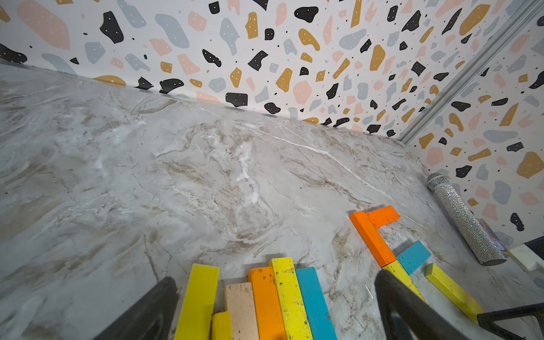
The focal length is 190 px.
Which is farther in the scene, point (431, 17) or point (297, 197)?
point (431, 17)

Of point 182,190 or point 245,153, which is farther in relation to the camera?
point 245,153

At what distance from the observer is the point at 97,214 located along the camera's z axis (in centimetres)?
21.8

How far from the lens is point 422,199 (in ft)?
1.620

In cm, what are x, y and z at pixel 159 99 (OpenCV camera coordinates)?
(-21.9, -14.4, 38.2)

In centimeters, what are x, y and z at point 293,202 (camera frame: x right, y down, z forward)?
(4.4, 4.3, 33.3)

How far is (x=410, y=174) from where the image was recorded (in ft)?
1.836

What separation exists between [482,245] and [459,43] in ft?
1.638

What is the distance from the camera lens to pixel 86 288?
0.582ft

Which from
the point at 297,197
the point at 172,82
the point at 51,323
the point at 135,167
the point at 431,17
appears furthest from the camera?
the point at 431,17

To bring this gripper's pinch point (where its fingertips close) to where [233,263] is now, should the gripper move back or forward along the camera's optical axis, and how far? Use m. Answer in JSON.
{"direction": "forward", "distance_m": 0.141}

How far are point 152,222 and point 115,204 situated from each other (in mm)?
49

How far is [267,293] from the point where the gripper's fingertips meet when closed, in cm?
13.9

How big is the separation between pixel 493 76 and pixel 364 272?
0.694 meters

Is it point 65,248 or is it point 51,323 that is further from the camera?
point 65,248

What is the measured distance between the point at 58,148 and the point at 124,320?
0.301m

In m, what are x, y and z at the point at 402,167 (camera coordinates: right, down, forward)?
(0.401, -0.026, 0.572)

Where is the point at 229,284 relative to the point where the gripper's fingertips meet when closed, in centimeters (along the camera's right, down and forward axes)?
(-4.6, 6.6, 12.5)

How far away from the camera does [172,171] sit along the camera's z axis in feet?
0.945

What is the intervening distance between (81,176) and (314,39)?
18.96 inches

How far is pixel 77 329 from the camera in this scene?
16.0cm

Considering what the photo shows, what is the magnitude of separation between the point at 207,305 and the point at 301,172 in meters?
0.273

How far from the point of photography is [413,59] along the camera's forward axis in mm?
526

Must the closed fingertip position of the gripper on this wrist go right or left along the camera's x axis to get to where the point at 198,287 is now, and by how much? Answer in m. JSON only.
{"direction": "left", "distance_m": 0.072}

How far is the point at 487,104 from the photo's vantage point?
0.560 meters

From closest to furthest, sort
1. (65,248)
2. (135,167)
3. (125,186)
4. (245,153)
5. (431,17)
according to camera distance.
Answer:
(65,248) < (125,186) < (135,167) < (245,153) < (431,17)

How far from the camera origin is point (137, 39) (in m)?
0.353
